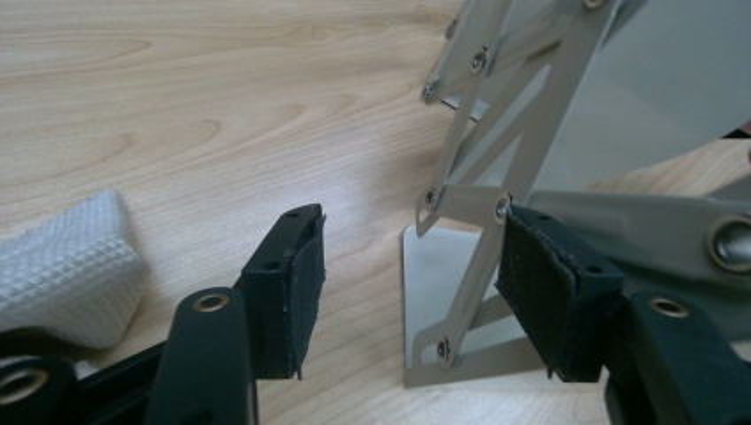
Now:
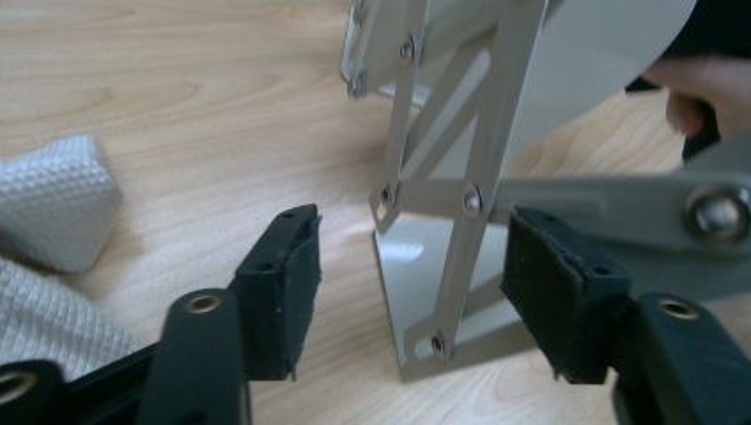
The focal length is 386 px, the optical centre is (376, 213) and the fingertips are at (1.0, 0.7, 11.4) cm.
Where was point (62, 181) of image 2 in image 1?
[89, 269]
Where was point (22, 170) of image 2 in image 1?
[47, 267]
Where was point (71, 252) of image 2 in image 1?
[100, 330]
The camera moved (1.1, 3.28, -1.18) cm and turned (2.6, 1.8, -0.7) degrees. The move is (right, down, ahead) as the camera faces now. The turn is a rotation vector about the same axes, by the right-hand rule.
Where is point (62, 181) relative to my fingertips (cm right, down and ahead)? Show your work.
In image 1: (89, 269)
Lens distortion: small
Without the rotation = (89, 269) rotated by (-2.6, -1.8, 0.7) degrees = (67, 285)
Disparity in y = 285 - 181 = 104 px
Pixels from centre = 285 - 213 = 72 px
Depth = (focal length × move down - pixels from centre × move ahead) / disparity = (386 × 3.28 - 72 × (-1.18)) / 104 = (1266.08 - (-84.96)) / 104 = 1351.04 / 104 = 13.0 cm
Right of the camera = (x - centre x) × depth / focal length = (62 - 376) × 13.0 / 386 = -10.6 cm
Down from the camera = (y - centre y) × depth / focal length = (181 - 213) × 13.0 / 386 = -1.1 cm
From the fingertips = (right, down, depth) - fingertips = (-10.6, -1.1, 13.0) - (1.0, 0.7, 11.4) = (-11.6, -1.8, 1.6) cm
Between the fingers? no
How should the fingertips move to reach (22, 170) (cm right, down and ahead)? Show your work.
In image 1: (47, 267)
Lens distortion: small
Without the rotation = (47, 267) rotated by (-2.6, -1.8, 0.7) degrees = (22, 283)
Disparity in y = 283 - 170 = 113 px
Pixels from centre = 283 - 213 = 70 px
Depth = (focal length × move down - pixels from centre × move ahead) / disparity = (386 × 3.28 - 70 × (-1.18)) / 113 = (1266.08 - (-82.6)) / 113 = 1348.68 / 113 = 11.9 cm
Right of the camera = (x - centre x) × depth / focal length = (22 - 376) × 11.9 / 386 = -10.9 cm
Down from the camera = (y - centre y) × depth / focal length = (170 - 213) × 11.9 / 386 = -1.3 cm
From the fingertips = (right, down, depth) - fingertips = (-10.9, -1.3, 11.9) - (1.0, 0.7, 11.4) = (-11.9, -2.0, 0.5) cm
Between the fingers? no
